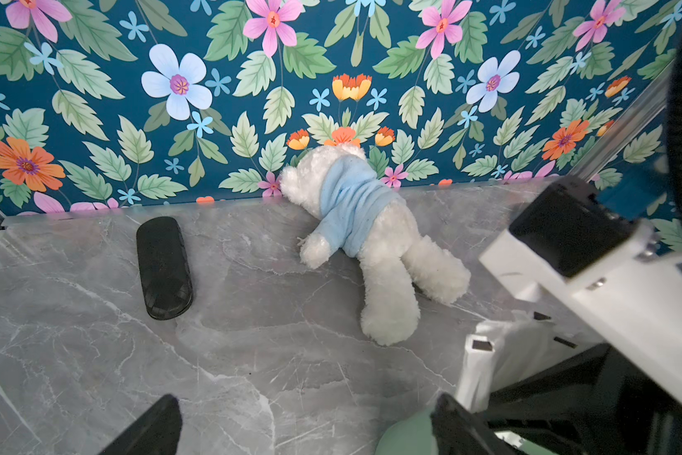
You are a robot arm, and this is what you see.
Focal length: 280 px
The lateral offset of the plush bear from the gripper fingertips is 75 mm right.
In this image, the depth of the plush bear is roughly 372 mm.
